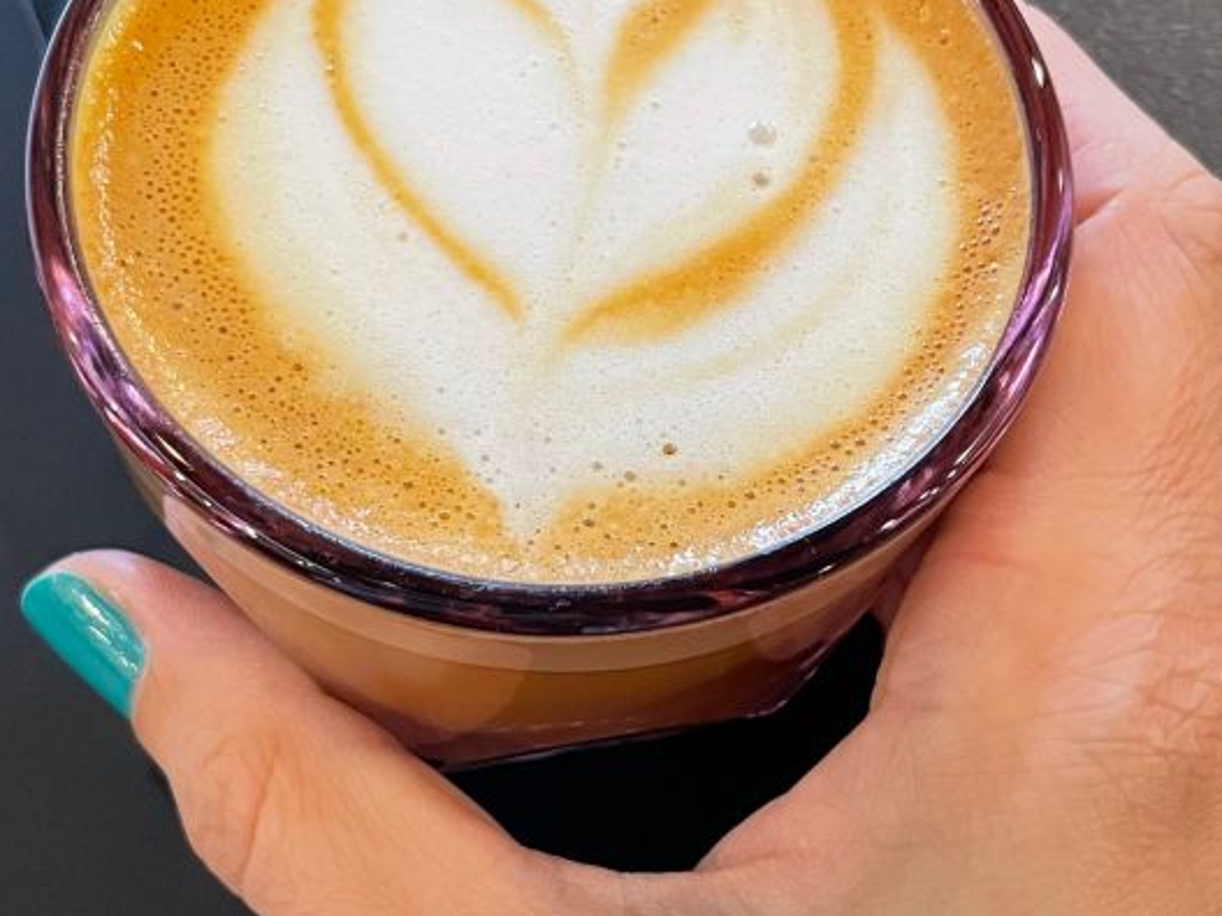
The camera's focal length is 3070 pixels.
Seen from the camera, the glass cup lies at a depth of 9 inches.
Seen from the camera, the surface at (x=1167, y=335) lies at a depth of 10 inches.
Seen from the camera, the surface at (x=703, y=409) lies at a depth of 10 inches.
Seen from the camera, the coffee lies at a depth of 10 inches.
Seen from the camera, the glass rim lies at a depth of 9 inches.
